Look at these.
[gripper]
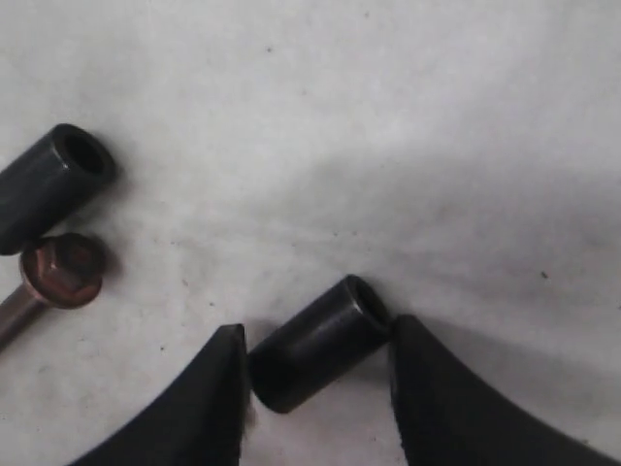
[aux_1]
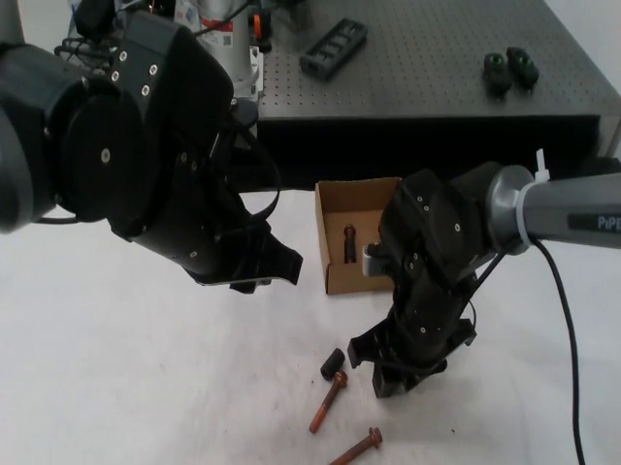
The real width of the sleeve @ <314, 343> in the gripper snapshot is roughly 0.017 m.
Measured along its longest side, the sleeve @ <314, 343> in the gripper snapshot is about 0.036 m.
